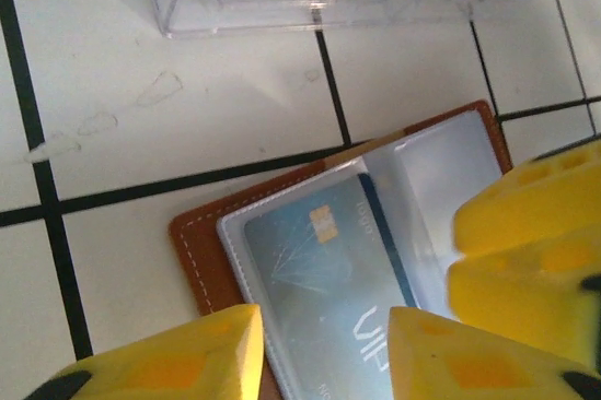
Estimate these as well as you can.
(1) so is the brown card holder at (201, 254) left of the tool tip or what
Reply YES or NO.
Solution: YES
(2) gripper pushed 4 inches where it points... still short of the blue credit card at (323, 251)? Reply YES or NO.
Solution: NO
